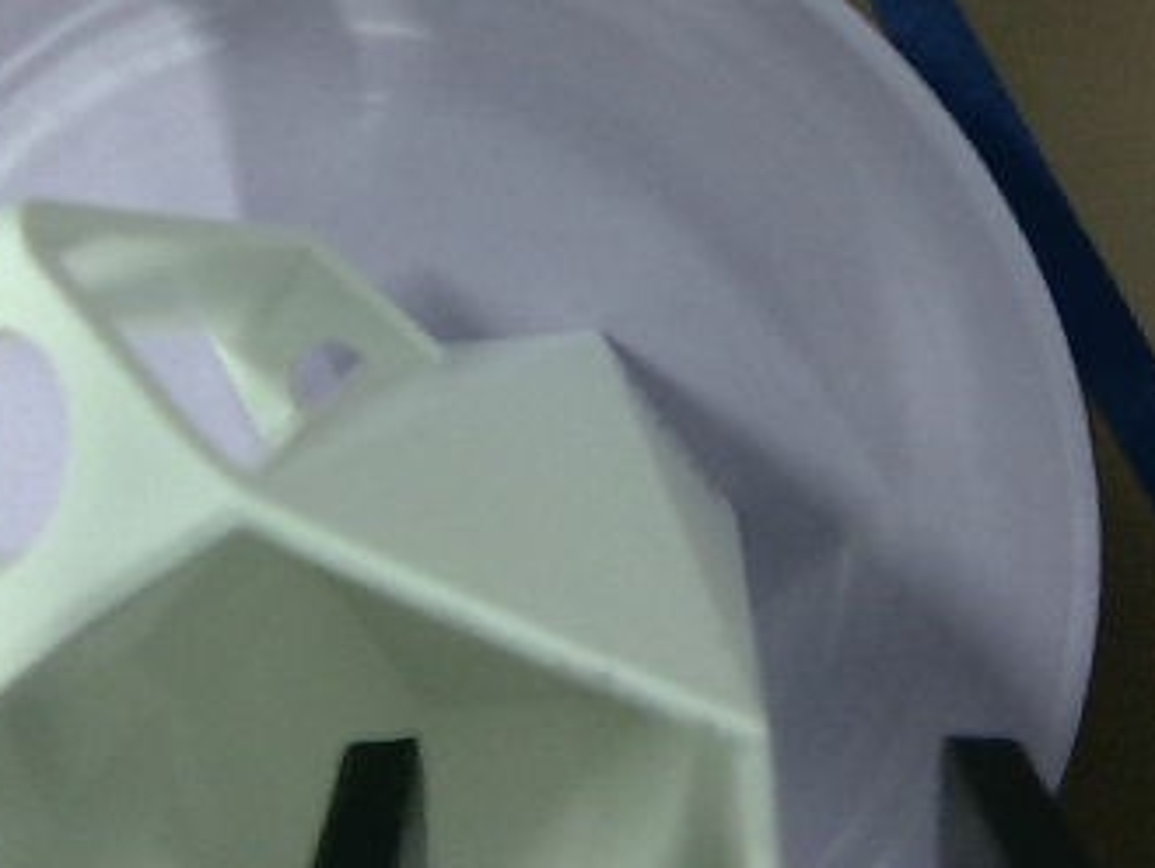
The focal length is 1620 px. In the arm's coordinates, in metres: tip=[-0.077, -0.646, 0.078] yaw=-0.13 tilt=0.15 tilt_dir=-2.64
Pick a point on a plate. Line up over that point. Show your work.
Plate: at (442, 40)
Spot straight below the gripper: (698, 811)
Gap right in the picture ~ -0.037 m
Gap up in the picture ~ 0.071 m
Picture right, in the arm's axes = (cos(yaw), sin(yaw)) = (cos(-0.13), sin(-0.13)) = (0.992, -0.130)
Picture up, in the arm's axes = (-sin(yaw), cos(yaw)) = (0.130, 0.992)
Move = gap right * picture right + gap up * picture up = -0.037 * (0.992, -0.130) + 0.071 * (0.130, 0.992) = (-0.027, 0.075) m
Target = tip + move = (-0.077, -0.646) + (-0.027, 0.075) = (-0.104, -0.571) m
Length of the move = sqrt((-0.027)**2 + 0.075**2) = 0.080 m
Lined up before the move (within 0.02 m)? 0.080 >= 0.02, so no
